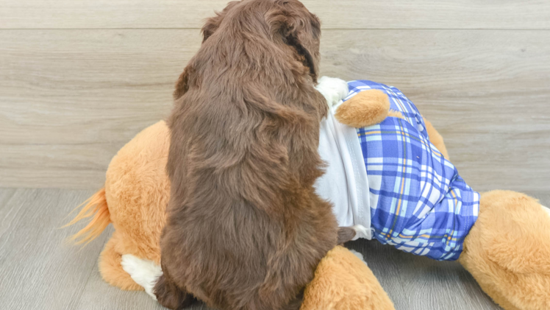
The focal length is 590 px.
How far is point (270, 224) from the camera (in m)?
0.436
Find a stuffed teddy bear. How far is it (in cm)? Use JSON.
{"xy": [379, 206], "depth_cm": 50.2}
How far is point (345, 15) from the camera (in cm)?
61.5
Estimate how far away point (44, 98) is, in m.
0.676
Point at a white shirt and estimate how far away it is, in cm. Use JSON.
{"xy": [343, 173], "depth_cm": 49.9}
